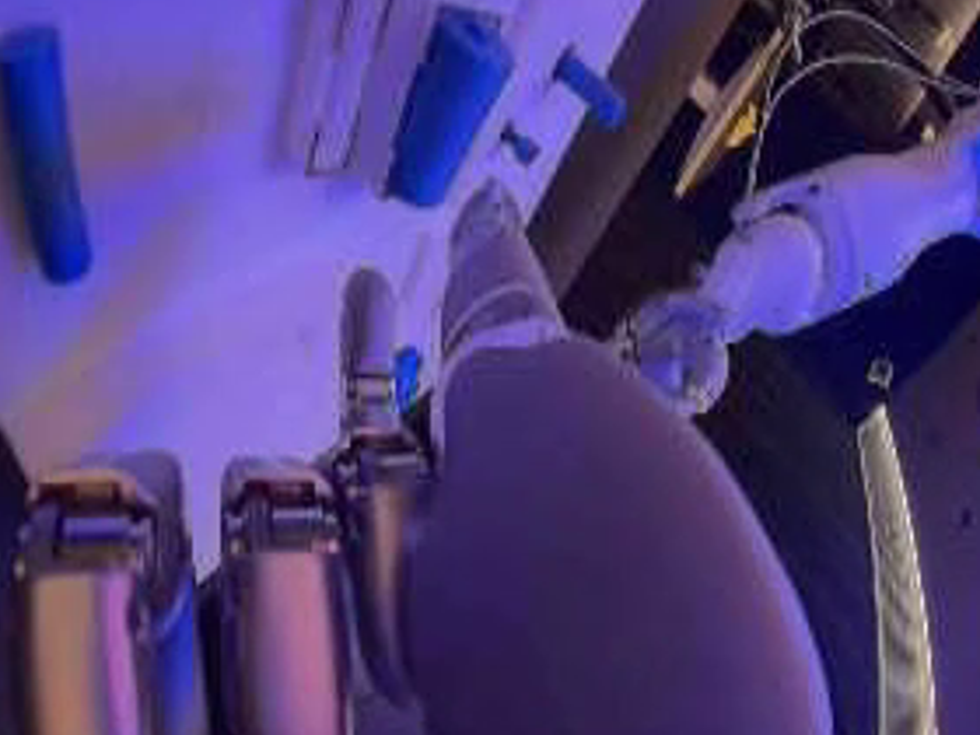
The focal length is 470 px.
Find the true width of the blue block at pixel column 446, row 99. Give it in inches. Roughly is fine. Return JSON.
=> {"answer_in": 1}
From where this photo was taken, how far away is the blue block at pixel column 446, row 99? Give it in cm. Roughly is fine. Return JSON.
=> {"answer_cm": 15}
